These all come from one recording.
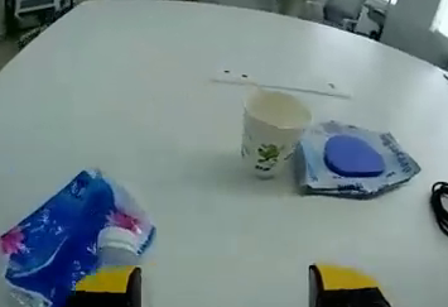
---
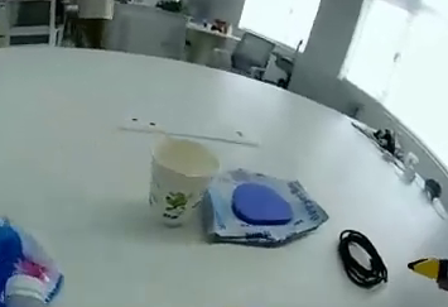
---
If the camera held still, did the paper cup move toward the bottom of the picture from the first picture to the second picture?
Yes
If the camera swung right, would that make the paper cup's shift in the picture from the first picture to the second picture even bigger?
Yes
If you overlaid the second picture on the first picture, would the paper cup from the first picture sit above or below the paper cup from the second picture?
Above
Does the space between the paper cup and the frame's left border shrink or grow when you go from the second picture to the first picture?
Grow
